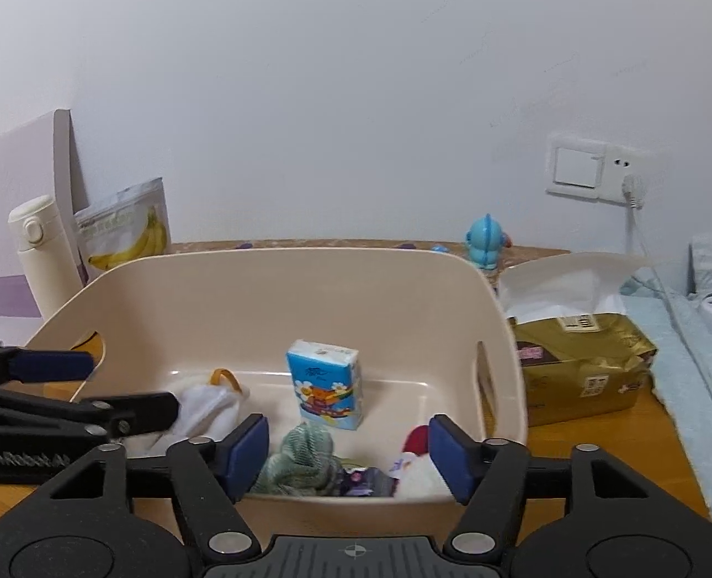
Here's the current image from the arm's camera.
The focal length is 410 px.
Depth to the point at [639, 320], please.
It's about 392 mm away.
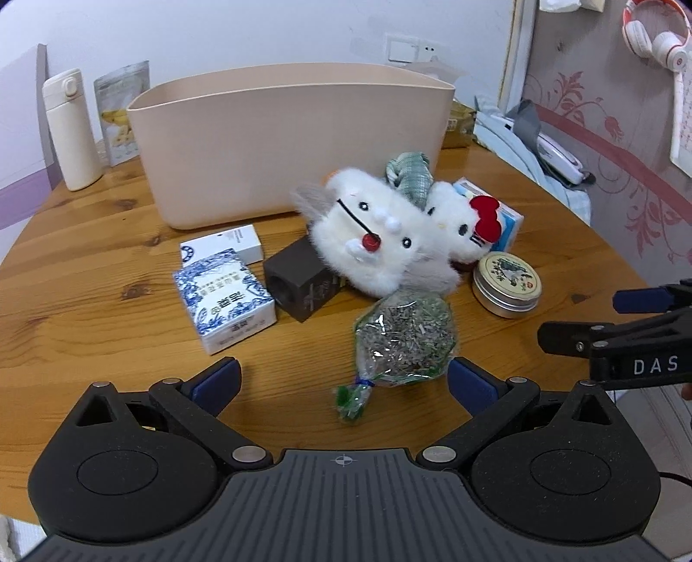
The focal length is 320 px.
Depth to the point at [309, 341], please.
It's about 189 mm away.
